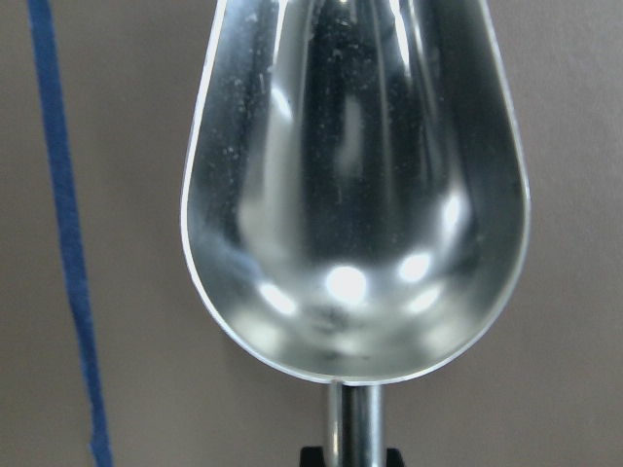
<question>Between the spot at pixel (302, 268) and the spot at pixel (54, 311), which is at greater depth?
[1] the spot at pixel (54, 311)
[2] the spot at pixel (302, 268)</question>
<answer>1</answer>
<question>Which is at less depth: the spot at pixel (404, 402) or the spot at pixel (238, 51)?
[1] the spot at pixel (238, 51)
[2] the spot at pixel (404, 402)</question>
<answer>1</answer>
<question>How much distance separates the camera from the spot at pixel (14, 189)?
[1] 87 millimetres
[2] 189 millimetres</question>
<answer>2</answer>
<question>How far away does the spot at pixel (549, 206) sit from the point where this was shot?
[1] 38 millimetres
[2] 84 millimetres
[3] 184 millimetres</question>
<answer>3</answer>
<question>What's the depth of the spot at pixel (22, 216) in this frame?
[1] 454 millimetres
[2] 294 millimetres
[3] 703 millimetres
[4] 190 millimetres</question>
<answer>4</answer>
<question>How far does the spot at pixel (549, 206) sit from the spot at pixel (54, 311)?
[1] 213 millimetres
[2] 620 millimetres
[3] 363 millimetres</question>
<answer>1</answer>
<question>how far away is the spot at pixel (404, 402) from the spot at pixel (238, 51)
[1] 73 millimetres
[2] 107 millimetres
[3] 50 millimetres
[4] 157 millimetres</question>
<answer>4</answer>
